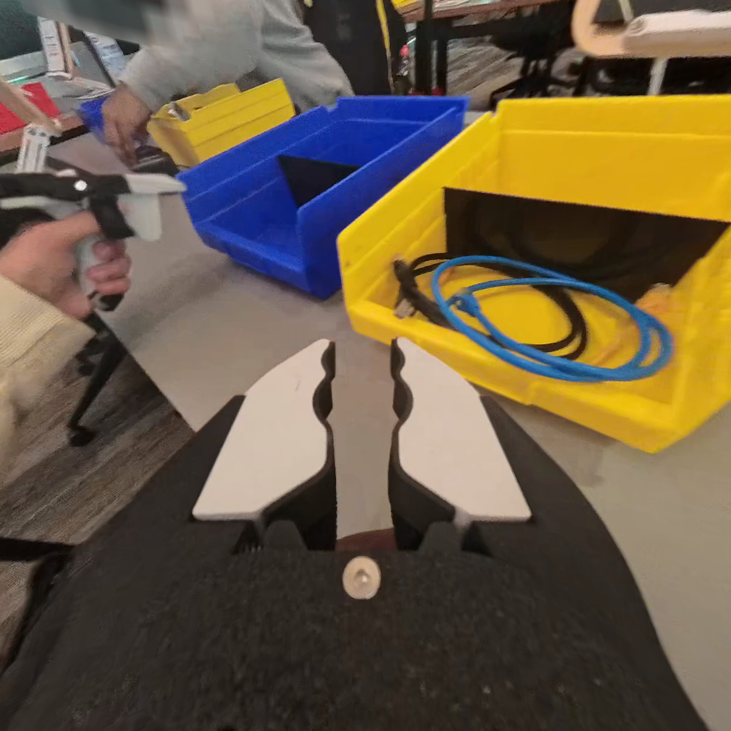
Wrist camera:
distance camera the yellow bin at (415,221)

26.6 cm

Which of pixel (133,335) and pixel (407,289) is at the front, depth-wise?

Pixel (407,289)

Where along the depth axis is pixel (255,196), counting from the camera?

41.3 cm

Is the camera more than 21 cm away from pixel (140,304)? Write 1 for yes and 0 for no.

1

